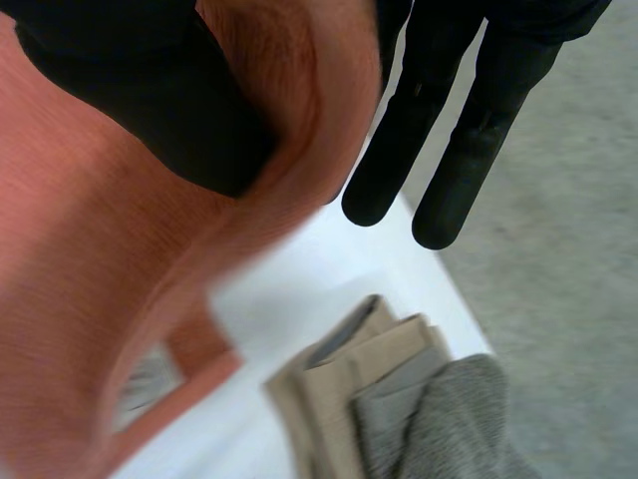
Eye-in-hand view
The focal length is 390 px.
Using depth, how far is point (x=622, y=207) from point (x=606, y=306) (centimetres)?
It comes to 13.9 centimetres.

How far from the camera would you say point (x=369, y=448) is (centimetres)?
That's 24.8 centimetres.

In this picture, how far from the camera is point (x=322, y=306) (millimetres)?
It's about 388 millimetres away.

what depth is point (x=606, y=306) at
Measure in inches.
Looks like 21.0 inches.

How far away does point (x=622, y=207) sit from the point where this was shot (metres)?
0.497 metres or so.

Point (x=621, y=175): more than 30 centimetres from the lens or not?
Yep.

